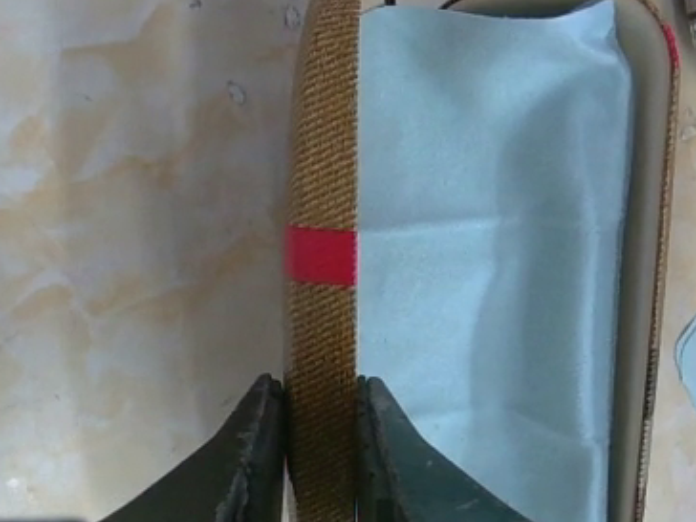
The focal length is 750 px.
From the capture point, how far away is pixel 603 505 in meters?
0.179

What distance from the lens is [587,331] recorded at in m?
0.175

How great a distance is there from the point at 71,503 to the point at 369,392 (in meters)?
0.099

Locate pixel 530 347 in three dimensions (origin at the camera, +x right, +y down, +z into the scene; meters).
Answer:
(0.044, 0.021, 0.182)

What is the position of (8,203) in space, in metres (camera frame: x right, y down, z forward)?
(-0.077, -0.013, 0.166)

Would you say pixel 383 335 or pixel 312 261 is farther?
pixel 383 335

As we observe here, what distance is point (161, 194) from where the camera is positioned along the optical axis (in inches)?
7.19

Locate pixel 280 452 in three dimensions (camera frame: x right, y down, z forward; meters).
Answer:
(-0.011, 0.031, 0.119)

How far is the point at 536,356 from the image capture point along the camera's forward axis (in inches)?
7.14

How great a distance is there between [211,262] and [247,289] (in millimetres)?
13

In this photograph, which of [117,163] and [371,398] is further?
[117,163]

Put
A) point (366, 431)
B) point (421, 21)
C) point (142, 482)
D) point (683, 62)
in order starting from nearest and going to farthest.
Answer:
1. point (366, 431)
2. point (421, 21)
3. point (142, 482)
4. point (683, 62)

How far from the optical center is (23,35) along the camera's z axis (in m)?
0.162

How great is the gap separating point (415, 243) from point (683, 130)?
0.142m

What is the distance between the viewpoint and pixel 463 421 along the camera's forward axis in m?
0.186

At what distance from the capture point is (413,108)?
0.555 ft

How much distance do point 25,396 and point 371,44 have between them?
0.376 feet

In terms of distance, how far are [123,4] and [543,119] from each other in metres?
0.099

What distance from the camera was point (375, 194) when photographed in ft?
0.564

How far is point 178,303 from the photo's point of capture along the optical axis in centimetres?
18.9

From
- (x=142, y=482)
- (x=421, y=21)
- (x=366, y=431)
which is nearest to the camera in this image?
(x=366, y=431)

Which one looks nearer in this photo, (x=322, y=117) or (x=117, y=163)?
(x=322, y=117)

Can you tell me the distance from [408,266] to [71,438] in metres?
0.094
